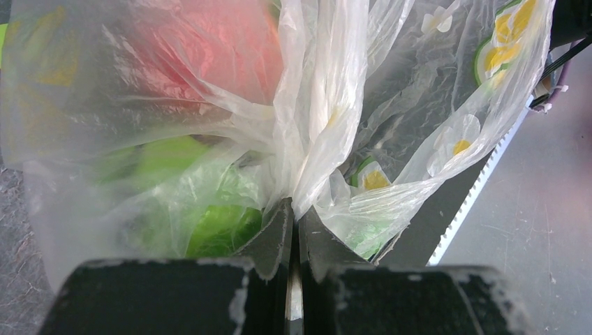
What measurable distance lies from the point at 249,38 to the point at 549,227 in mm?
419

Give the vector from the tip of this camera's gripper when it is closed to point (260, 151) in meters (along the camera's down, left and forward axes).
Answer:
(-0.028, 0.021, 0.020)

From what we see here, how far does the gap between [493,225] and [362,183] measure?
20.8 cm

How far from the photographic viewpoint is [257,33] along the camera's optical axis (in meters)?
0.187

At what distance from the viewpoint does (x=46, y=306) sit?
0.504 ft

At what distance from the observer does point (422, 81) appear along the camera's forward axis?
22.7 cm

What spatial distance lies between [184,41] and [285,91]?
0.233ft

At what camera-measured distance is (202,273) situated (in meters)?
0.033

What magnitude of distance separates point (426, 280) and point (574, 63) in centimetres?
55.8

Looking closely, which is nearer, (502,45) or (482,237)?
(502,45)

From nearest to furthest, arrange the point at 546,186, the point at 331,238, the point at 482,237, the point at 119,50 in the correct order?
the point at 331,238
the point at 119,50
the point at 482,237
the point at 546,186

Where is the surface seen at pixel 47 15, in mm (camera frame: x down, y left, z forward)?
(-73, 121, 143)

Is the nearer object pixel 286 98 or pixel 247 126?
pixel 286 98

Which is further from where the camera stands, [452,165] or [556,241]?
[556,241]

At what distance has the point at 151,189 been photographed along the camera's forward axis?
0.525 ft

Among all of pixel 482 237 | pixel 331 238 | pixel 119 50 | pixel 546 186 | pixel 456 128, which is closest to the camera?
pixel 331 238

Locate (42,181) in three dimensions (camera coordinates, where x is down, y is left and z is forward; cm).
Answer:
(0.6, 13.0, 15.0)

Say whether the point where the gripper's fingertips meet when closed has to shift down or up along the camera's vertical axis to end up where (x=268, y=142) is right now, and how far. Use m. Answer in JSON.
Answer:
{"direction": "up", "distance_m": 0.033}

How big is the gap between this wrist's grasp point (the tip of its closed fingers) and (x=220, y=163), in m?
0.049

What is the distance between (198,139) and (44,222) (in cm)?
8.6

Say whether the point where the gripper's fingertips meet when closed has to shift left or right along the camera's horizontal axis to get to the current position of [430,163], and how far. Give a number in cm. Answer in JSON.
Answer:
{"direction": "right", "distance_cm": 7.7}

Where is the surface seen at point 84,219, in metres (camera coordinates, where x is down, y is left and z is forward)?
(0.026, 0.111, 0.154)

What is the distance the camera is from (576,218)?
1.331ft

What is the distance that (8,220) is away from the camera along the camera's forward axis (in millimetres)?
149

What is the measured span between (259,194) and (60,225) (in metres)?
0.102

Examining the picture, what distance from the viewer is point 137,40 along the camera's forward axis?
0.157 meters

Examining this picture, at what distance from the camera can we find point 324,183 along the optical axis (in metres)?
0.131
